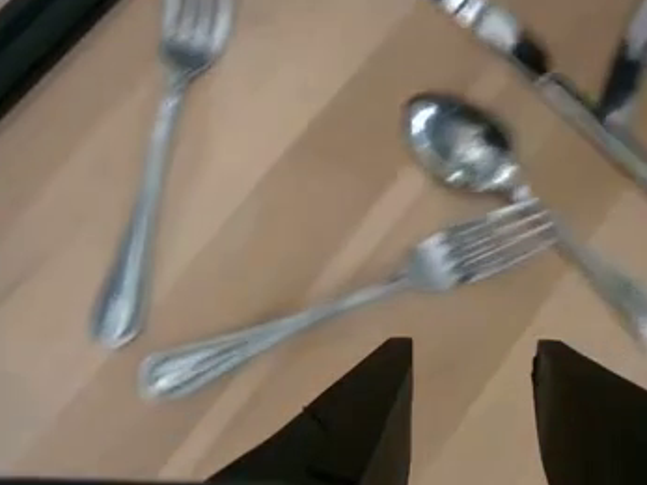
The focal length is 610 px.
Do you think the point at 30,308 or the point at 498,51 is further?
the point at 498,51

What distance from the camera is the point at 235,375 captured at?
0.885 ft

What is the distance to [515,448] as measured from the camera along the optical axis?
0.27 m

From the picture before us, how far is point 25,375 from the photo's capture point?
0.26m

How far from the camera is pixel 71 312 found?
269 millimetres

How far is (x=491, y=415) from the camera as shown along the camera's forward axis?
0.902 feet

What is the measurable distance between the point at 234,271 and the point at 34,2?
0.14 meters

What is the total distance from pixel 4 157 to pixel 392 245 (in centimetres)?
17.0

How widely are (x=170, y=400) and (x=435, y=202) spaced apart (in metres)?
0.15

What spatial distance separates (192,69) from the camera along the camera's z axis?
11.17 inches

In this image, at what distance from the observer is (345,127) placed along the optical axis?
0.29 meters

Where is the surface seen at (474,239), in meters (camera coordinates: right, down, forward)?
(0.073, -0.001, 0.284)

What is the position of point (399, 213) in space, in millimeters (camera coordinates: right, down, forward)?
(37, -14, 284)

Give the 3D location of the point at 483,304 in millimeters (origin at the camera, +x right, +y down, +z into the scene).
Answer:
(77, 30, 282)

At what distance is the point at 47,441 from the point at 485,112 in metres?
0.24

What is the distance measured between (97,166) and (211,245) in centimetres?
5.9

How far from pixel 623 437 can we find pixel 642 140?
279 millimetres

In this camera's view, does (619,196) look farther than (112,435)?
Yes

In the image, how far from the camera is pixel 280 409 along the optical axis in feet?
0.88

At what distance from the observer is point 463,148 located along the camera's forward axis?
0.29 metres
